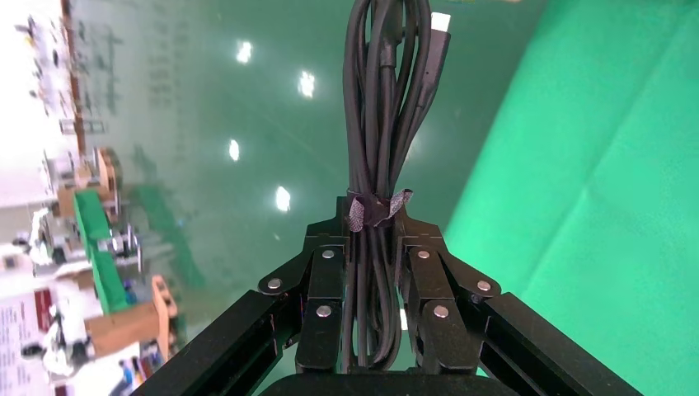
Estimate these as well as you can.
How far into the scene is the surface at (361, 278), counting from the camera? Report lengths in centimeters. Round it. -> 15 centimeters
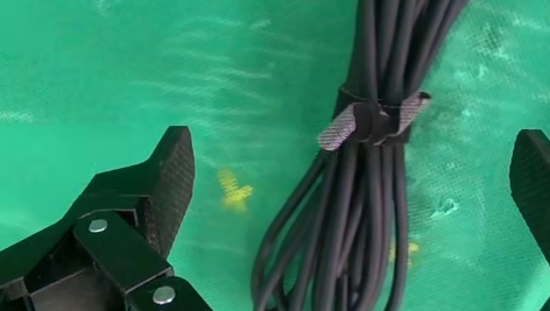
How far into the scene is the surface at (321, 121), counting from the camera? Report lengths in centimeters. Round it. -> 17 centimeters
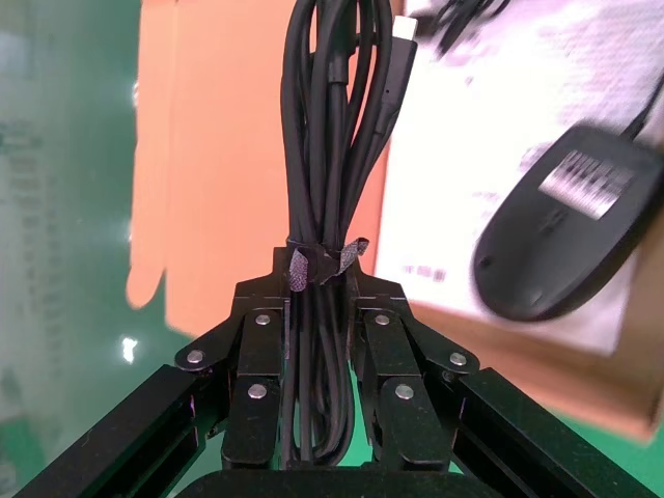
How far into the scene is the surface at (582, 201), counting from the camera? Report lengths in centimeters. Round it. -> 24 centimeters
